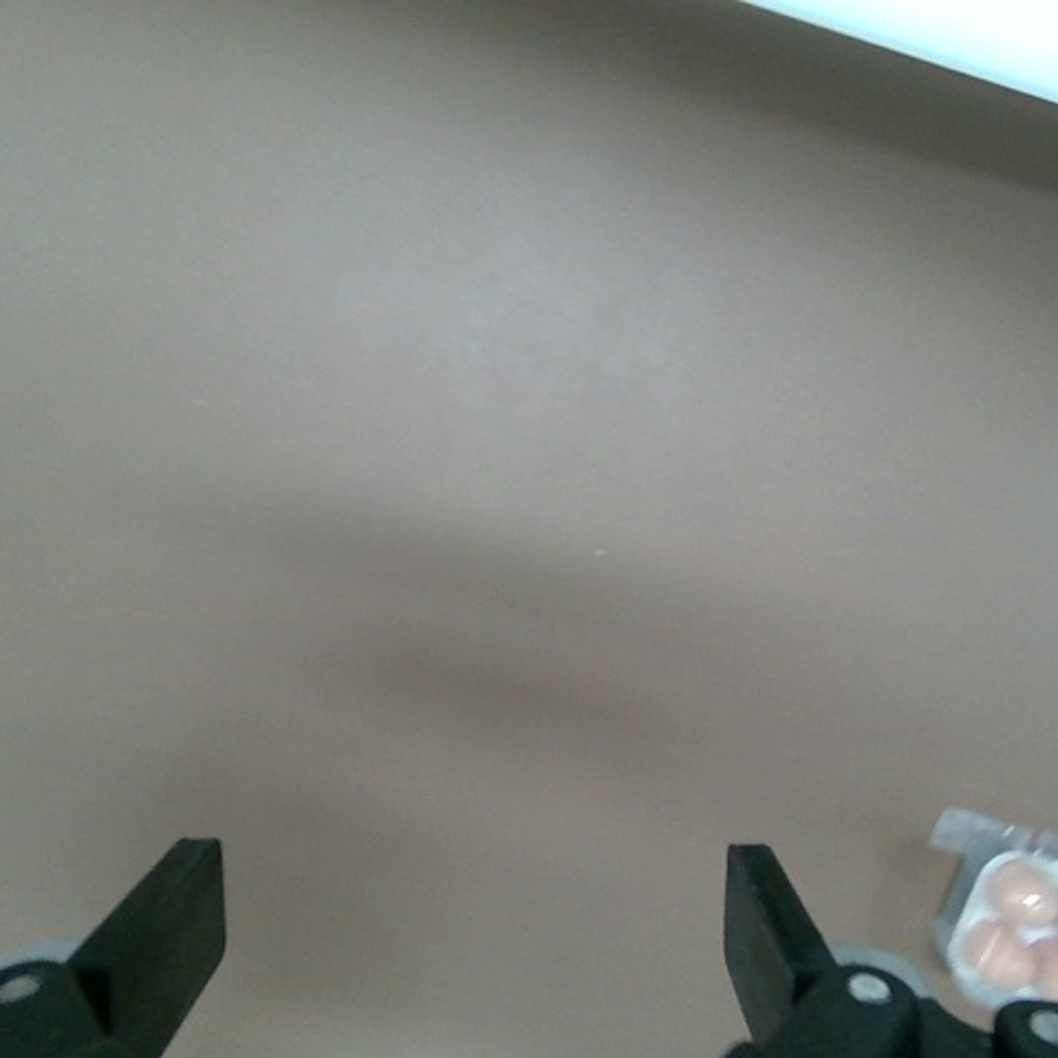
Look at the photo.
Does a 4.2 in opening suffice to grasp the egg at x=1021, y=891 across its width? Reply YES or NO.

YES

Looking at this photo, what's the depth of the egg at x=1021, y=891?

56.0 cm

